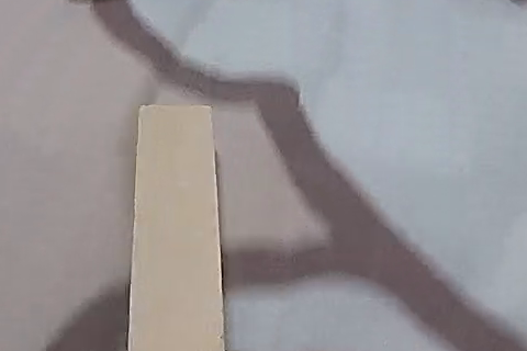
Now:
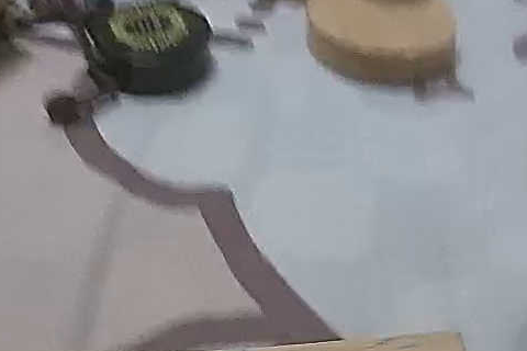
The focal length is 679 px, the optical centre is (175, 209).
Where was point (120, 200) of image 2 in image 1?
[154, 87]
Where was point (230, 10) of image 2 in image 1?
out of view
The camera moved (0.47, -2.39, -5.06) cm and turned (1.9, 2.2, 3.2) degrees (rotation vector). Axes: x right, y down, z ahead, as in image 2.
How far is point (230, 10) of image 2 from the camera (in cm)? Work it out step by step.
In image 1: out of view, so can't triangulate
Depth ≈ 30.6 cm
